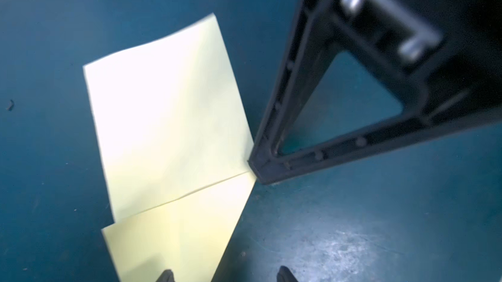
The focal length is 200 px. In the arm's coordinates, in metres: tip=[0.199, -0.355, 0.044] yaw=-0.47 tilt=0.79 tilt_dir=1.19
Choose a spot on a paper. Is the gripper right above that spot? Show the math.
Paper: pixel (174, 137)
Spot straight below the gripper: (228, 254)
Offset right in the picture: about -0.039 m
Offset up in the picture: about 0.075 m
Picture right, in the arm's axes = (cos(yaw), sin(yaw)) = (cos(-0.47), sin(-0.47)) = (0.892, -0.453)
Picture up, in the arm's axes = (-sin(yaw), cos(yaw)) = (0.453, 0.892)
Move = offset right * picture right + offset up * picture up = -0.039 * (0.892, -0.453) + 0.075 * (0.453, 0.892) = (-0.001, 0.085) m
Target = tip + move = (0.199, -0.355) + (-0.001, 0.085) = (0.198, -0.270) m
Distance to move = sqrt((-0.001)^2 + 0.085^2) = 0.085 m
Lined up (within 0.02 m)? 0.085 >= 0.02, so no
